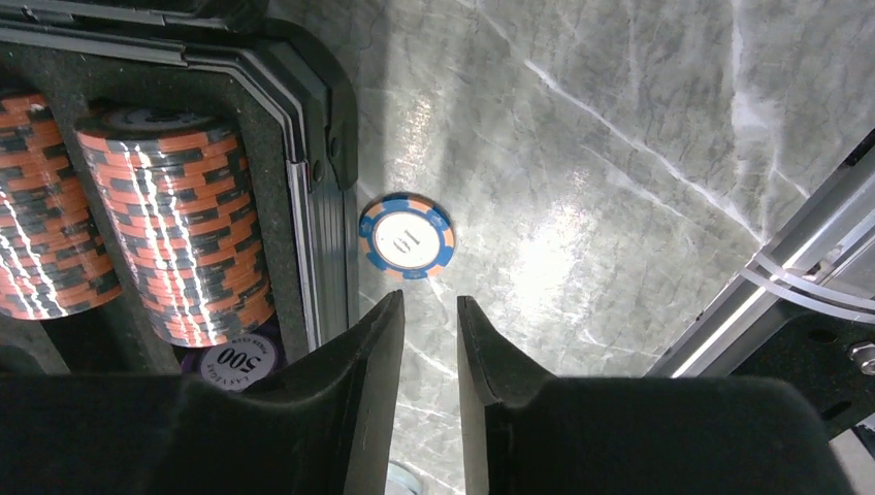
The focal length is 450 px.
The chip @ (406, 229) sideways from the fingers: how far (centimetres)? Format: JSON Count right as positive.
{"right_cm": -1.1}
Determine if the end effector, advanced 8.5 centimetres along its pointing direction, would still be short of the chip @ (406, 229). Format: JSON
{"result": false}
